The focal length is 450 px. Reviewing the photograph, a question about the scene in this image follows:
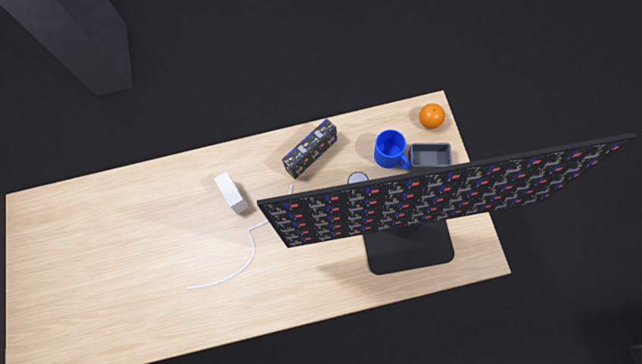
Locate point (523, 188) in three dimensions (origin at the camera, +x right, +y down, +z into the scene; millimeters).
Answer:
(392, 12, 868)

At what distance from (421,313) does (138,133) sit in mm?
1426

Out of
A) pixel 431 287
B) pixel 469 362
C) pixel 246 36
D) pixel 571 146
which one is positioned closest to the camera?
pixel 571 146

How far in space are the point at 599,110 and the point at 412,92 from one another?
2.589 ft

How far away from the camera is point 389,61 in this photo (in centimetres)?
205.3

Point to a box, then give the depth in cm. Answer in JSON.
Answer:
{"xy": [231, 192], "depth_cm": 114.9}

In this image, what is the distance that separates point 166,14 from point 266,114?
0.77 meters

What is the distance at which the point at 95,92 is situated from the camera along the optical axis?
2049 millimetres

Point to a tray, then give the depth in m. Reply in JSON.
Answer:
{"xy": [429, 155], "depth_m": 1.229}

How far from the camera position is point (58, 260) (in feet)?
3.93

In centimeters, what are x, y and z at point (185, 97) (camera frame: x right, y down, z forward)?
(-61.9, -38.7, 205.4)

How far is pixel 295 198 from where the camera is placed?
2.245 ft

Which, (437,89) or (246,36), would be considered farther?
(246,36)

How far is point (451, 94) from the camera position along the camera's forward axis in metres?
1.98

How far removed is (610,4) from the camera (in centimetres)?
208.1

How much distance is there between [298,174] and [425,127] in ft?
1.22

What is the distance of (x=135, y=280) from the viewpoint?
3.834 ft

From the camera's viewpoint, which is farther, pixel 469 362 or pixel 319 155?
pixel 469 362

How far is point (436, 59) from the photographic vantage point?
204.2cm
